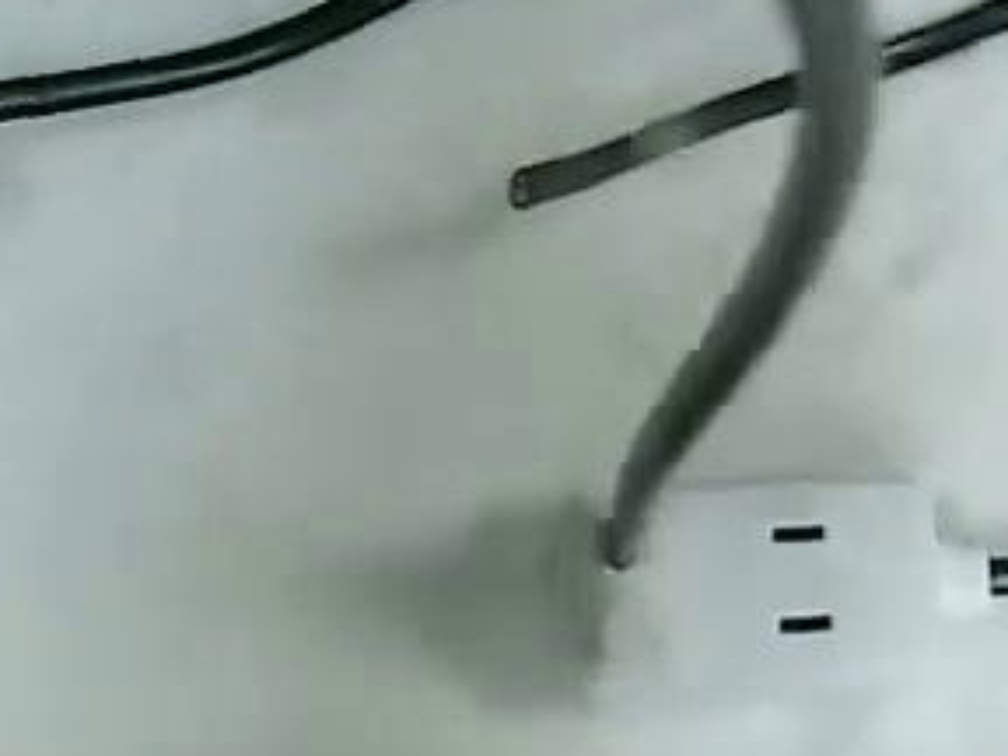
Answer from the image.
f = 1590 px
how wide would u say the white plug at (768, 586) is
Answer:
28 millimetres
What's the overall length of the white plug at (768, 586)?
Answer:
53 millimetres
